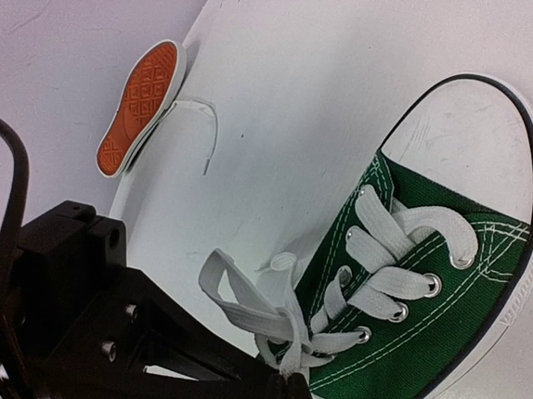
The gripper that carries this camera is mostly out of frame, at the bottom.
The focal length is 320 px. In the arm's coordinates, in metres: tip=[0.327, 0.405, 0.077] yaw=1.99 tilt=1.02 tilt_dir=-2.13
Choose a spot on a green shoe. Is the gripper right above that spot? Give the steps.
Green shoe: pixel (444, 297)
Going straight down, the gripper lands at: (353, 369)
Error right in the image ~ 0.038 m
Error up in the image ~ 0.026 m
Image right, in the arm's axes = (cos(yaw), sin(yaw)) = (cos(1.99), sin(1.99)) = (-0.407, 0.913)
Image up, in the arm's axes = (-sin(yaw), cos(yaw)) = (-0.913, -0.407)
Move = error right * image right + error up * image up = 0.038 * (-0.407, 0.913) + 0.026 * (-0.913, -0.407) = (-0.039, 0.024) m
New position = tip + move = (0.327, 0.405) + (-0.039, 0.024) = (0.288, 0.429) m
Distance to move = sqrt((-0.039)**2 + 0.024**2) = 0.046 m
Lined up (within 0.02 m)? 0.046 >= 0.02, so no
